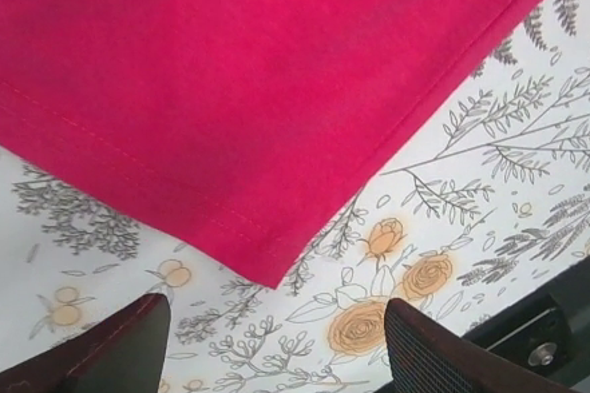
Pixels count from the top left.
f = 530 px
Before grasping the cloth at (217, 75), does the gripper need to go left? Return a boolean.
True
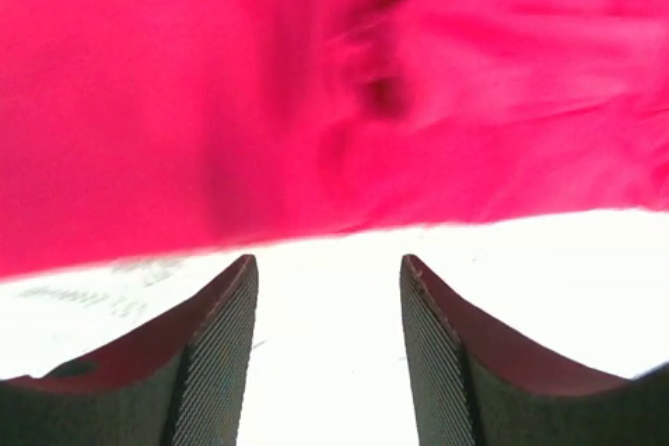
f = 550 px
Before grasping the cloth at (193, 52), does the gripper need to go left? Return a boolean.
True
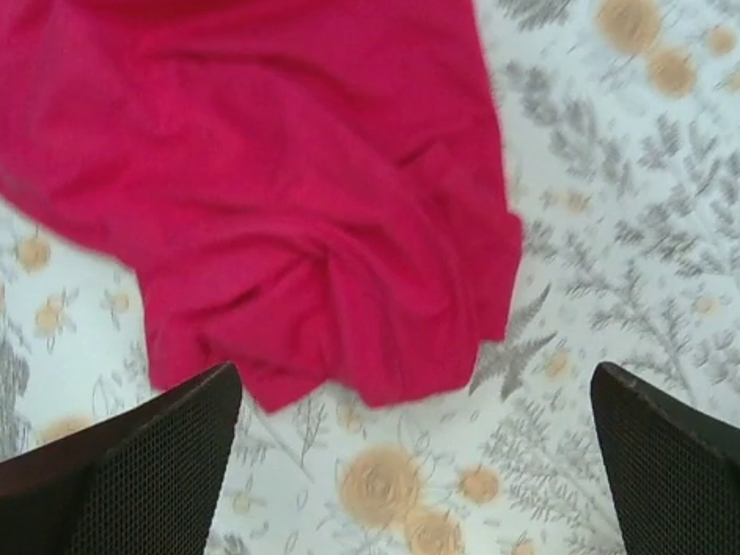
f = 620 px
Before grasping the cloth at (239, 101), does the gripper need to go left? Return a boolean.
True
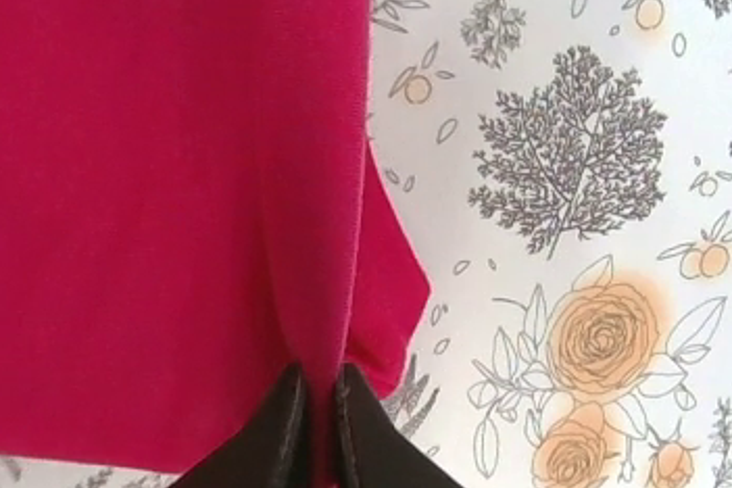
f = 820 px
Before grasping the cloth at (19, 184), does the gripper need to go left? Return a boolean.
True
